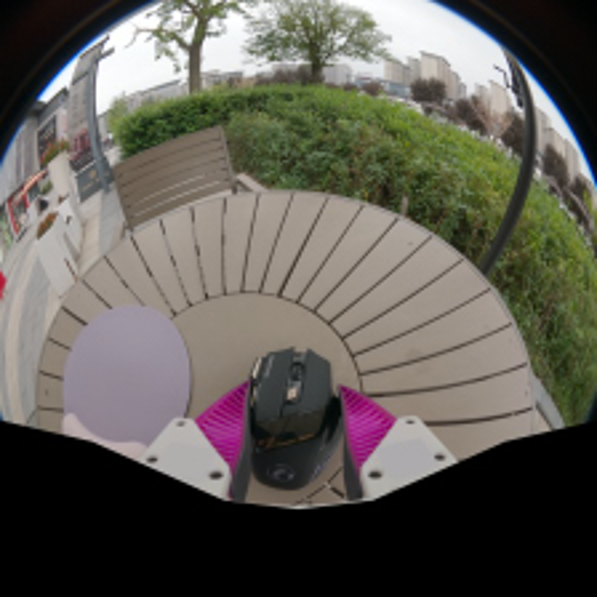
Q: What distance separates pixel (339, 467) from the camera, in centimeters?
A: 15.8
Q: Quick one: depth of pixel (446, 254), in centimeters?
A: 33.4
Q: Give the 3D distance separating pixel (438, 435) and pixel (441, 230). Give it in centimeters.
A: 139.6
